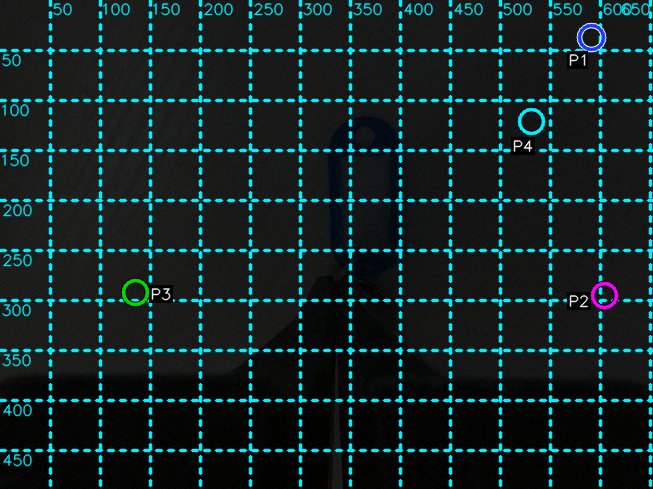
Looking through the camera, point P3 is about 16 cm away.
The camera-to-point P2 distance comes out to 16 cm.
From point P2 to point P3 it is 15 cm.
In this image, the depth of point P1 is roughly 14 cm.
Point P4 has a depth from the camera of 15 cm.
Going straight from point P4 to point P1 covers 3 cm.
